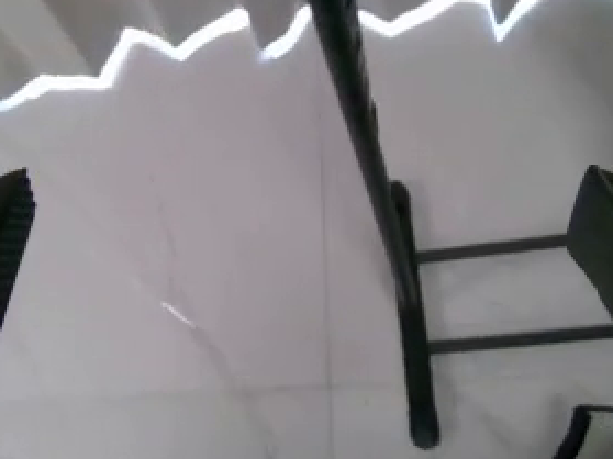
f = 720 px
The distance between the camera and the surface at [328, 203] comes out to 1150 millimeters.
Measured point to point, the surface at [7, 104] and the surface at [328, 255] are 698 millimeters apart.
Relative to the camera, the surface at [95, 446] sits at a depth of 1050 millimeters.
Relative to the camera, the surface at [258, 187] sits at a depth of 1180 millimeters.
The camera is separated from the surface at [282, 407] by 1035 millimeters.
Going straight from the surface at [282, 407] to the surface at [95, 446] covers 289 millimeters.
